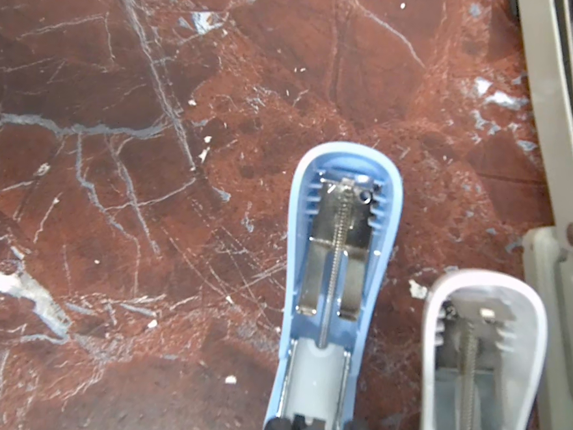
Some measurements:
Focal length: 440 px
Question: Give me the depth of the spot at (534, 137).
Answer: 5.8 inches

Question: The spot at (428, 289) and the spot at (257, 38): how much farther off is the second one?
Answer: 1.1 inches

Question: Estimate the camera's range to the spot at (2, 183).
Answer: 6.5 inches

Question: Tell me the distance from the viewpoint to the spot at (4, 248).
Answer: 6.3 inches

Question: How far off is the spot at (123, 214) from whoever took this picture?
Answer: 6.2 inches

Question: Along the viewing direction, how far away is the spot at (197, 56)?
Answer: 6.6 inches

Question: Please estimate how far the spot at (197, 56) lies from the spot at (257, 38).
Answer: 0.9 inches

